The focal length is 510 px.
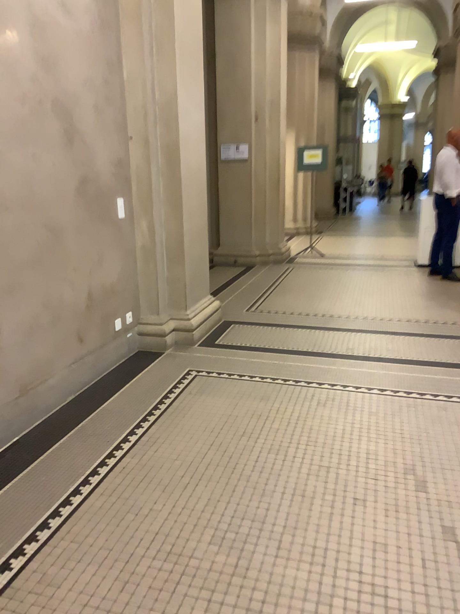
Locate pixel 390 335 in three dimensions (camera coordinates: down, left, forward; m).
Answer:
(0.30, -1.37, 4.36)

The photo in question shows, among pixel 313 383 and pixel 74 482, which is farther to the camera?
pixel 313 383

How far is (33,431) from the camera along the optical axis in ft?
9.50

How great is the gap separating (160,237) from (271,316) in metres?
1.38

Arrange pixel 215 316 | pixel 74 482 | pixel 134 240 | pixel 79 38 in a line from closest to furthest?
pixel 74 482 < pixel 79 38 < pixel 134 240 < pixel 215 316

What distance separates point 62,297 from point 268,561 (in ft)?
6.59

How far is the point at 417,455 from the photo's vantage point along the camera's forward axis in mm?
2559

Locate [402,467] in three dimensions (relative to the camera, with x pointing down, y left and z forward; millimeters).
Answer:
(805, -835, 2463)

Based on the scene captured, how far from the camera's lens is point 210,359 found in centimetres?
391

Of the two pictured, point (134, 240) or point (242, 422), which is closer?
point (242, 422)

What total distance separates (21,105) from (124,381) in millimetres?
1842

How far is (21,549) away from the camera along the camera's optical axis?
6.47 ft

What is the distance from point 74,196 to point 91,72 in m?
0.86

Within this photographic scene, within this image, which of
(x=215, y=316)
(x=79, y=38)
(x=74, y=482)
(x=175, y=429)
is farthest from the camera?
(x=215, y=316)

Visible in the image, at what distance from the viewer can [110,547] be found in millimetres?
1982

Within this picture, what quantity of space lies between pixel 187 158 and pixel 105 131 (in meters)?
0.87

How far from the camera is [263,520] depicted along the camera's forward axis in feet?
6.92

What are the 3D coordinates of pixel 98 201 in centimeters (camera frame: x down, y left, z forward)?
(-69, 91, 357)

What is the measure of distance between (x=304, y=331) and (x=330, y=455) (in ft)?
6.58

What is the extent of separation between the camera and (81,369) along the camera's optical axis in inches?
136

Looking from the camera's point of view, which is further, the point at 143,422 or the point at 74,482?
the point at 143,422

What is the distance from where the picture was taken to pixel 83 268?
3422 mm

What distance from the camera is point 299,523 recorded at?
2092mm
